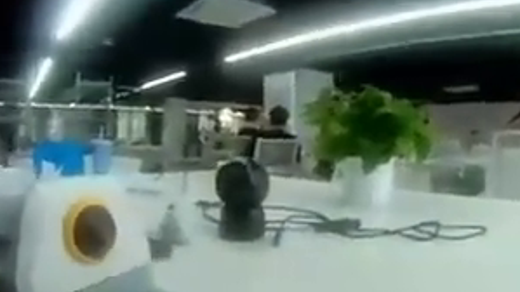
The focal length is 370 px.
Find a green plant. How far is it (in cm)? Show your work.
Position in the image: (366, 124)
Edge pixels: (316, 134), (429, 123)
Size in the image = sqrt((429 - 316)**2 + (134 - 123)**2) = 114 px
True size ~ 29.1 cm
Depth = focal length * true size / size in the image = 370 * 29.1 / 114 = 94.4 cm
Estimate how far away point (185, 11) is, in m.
3.722
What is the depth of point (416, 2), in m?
3.603
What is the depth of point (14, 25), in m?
3.362
